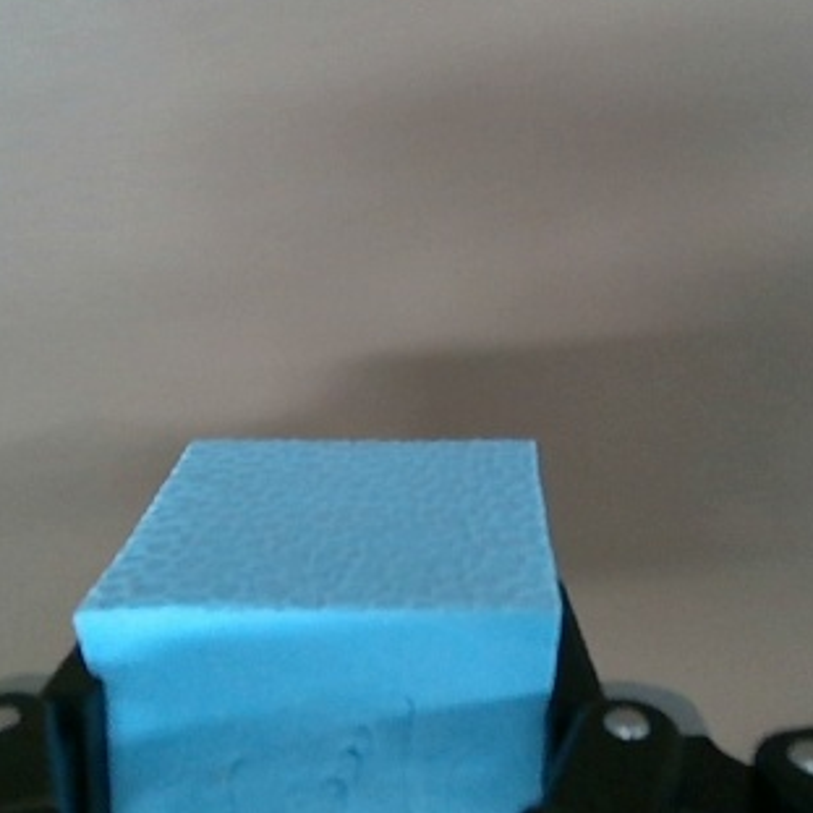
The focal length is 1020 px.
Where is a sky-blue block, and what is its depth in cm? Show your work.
Position in the image: (320, 633)
Opposite edges: (87, 661), (555, 661)
Size in pixels = 555 - 87 = 468 px
True size ≈ 5.8 cm
Depth = focal length × true size / size in pixels = 1020 × 5.8 / 468 = 12.6 cm
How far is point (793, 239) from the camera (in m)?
0.246
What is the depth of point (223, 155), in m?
0.236
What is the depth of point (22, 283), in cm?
24.0
